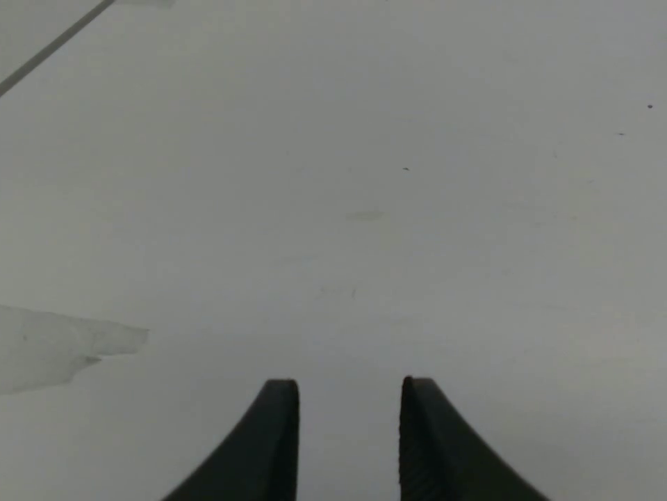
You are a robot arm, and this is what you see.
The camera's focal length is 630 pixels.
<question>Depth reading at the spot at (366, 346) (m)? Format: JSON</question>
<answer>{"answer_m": 0.279}</answer>
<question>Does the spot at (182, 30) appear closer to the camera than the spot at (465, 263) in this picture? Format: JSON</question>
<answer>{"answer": false}</answer>
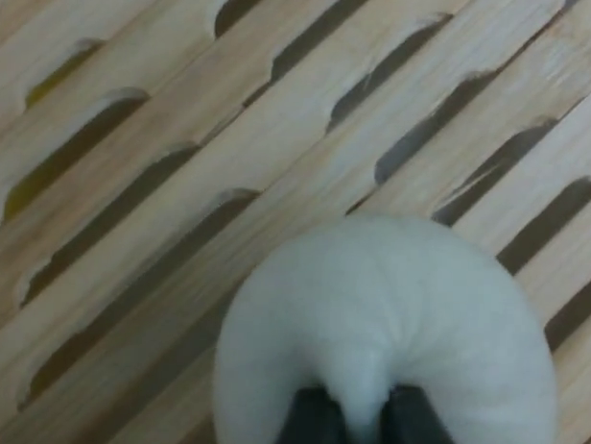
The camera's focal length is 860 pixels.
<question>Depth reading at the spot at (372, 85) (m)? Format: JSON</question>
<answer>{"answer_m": 0.166}</answer>
